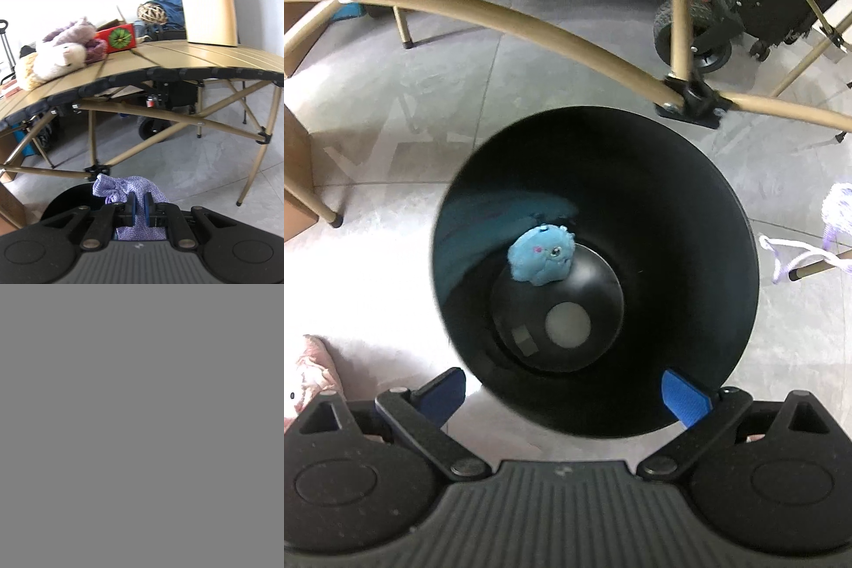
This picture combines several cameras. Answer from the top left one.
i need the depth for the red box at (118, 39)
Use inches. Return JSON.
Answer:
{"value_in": 14.2}
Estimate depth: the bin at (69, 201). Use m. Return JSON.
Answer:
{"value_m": 0.333}
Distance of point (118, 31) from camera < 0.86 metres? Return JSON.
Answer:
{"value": true}
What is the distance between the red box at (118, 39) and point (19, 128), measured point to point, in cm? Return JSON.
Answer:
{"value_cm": 55.6}
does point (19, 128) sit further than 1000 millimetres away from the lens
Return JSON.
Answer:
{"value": false}
